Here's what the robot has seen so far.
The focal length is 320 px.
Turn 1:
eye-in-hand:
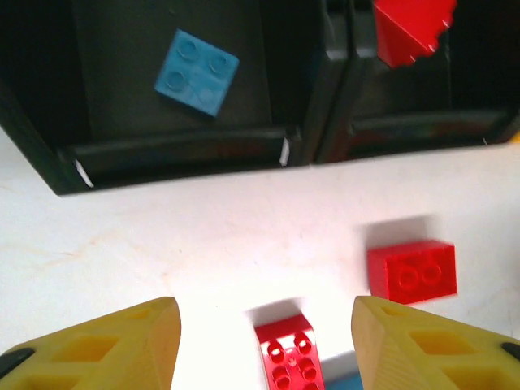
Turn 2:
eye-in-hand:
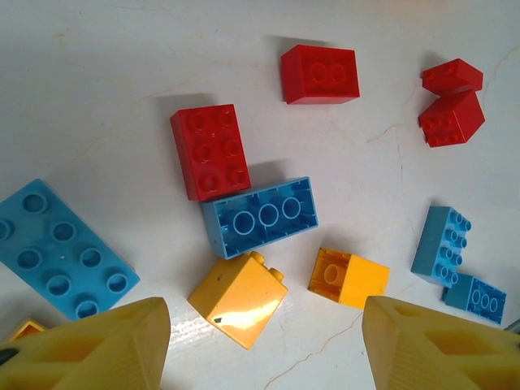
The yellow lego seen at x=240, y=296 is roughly forty-two millimetres across.
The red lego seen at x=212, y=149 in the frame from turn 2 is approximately thirty-four millimetres in width.
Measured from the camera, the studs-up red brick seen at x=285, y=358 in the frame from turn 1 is one hundred seventy-five millimetres away.
